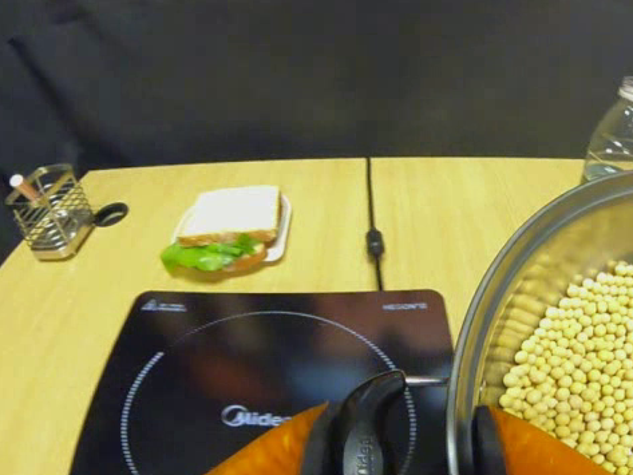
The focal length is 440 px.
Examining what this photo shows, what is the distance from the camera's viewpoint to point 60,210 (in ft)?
1.636

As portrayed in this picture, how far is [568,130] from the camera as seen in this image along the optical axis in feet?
2.034

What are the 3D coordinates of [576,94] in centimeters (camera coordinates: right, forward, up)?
(41.4, 56.6, 26.8)

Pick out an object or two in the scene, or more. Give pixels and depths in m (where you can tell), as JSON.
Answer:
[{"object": "sandwich", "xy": [229, 218], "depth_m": 0.483}, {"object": "wire holder", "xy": [51, 206]}, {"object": "black induction cooktop", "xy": [186, 371], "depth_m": 0.303}]

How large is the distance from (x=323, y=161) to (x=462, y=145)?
23.8 centimetres

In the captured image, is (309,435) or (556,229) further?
(556,229)

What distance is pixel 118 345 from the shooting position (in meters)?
0.327

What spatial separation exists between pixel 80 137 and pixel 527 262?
884 millimetres

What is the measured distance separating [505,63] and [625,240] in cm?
47.4

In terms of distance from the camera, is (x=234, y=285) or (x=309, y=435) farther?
(x=234, y=285)

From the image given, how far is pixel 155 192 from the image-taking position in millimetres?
641

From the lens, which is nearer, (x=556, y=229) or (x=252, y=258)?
(x=556, y=229)

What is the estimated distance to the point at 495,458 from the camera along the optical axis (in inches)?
3.83

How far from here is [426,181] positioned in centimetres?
59.5

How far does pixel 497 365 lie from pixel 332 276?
288 millimetres

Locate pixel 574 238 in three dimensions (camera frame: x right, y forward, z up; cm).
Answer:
(13.1, 19.0, -0.2)

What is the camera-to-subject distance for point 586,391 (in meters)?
0.163

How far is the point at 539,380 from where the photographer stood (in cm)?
17.0
